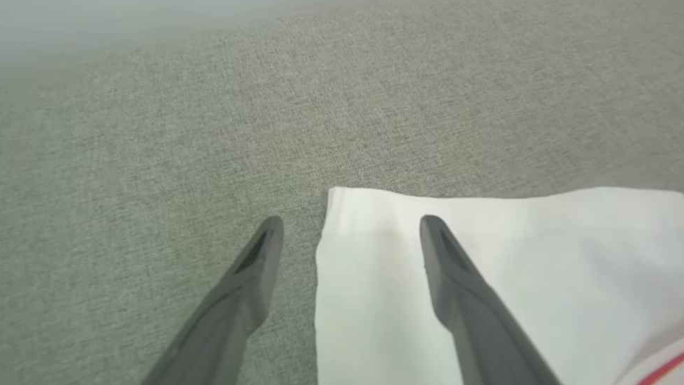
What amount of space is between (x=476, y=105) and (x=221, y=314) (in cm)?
15.9

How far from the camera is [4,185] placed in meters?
0.131

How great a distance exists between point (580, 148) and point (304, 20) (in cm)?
16.1

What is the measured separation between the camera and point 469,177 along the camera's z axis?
0.511 feet

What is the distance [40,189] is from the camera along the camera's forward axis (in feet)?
0.426

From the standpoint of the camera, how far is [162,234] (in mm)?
126

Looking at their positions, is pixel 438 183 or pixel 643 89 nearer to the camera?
pixel 438 183

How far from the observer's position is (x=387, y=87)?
17.5 cm

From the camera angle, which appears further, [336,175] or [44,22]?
[44,22]

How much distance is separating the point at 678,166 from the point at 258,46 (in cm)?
22.7

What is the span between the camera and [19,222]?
0.124 meters

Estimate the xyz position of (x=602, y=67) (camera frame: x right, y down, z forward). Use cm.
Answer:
(15.5, -7.5, 20.1)

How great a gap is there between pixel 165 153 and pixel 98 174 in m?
0.026

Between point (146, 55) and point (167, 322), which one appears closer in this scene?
point (167, 322)

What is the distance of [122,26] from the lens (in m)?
0.300

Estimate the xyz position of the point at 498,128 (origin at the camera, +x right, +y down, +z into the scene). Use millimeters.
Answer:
(79, -32, 172)

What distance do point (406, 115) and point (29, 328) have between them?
17.0 cm

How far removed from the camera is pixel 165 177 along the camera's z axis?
0.447ft

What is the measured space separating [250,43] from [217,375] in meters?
0.166

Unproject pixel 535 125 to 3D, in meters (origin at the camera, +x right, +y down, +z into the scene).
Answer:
(0.099, -0.034, 0.175)

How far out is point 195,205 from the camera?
132 mm

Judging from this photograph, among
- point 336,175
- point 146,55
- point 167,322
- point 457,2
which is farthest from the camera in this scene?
point 457,2

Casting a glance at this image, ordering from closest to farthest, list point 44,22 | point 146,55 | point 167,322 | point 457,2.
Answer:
point 167,322
point 146,55
point 457,2
point 44,22
